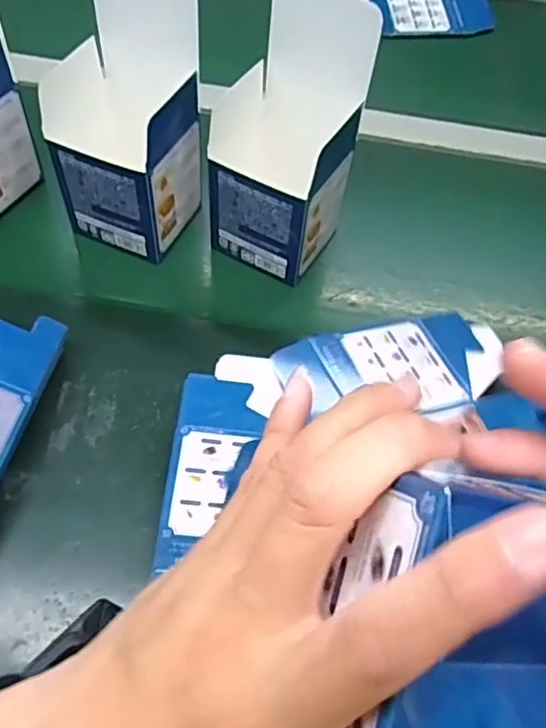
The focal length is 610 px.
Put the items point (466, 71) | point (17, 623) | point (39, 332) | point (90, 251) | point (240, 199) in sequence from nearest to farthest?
point (17, 623) < point (39, 332) < point (240, 199) < point (90, 251) < point (466, 71)

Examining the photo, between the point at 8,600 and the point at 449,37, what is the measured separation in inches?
26.90

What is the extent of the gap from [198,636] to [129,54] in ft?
1.418

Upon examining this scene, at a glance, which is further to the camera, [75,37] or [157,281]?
[157,281]

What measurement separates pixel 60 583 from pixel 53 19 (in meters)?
0.378

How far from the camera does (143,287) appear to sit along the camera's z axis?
1.699 feet

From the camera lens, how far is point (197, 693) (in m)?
0.139

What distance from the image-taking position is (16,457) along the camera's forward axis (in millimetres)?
400

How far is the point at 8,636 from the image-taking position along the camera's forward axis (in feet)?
1.142

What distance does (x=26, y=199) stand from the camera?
1.710 feet

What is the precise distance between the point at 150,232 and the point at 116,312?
7.5 centimetres

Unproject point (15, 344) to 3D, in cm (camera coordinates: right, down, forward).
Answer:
(-16.8, -1.3, 39.9)

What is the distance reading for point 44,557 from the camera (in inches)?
14.69

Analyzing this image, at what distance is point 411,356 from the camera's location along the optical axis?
0.426 meters

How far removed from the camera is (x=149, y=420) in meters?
0.421

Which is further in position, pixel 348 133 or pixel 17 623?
pixel 348 133

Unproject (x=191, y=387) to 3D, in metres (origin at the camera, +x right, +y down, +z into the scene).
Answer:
(-0.054, 0.016, 0.397)

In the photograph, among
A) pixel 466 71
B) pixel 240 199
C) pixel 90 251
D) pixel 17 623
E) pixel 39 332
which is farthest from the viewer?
pixel 466 71

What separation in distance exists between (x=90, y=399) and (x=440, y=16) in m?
0.567

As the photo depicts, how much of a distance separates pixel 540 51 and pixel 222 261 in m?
0.542

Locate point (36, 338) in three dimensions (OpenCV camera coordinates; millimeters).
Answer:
(-158, -16, 407)

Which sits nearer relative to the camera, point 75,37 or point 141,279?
point 75,37

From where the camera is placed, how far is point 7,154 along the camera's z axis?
48.4cm
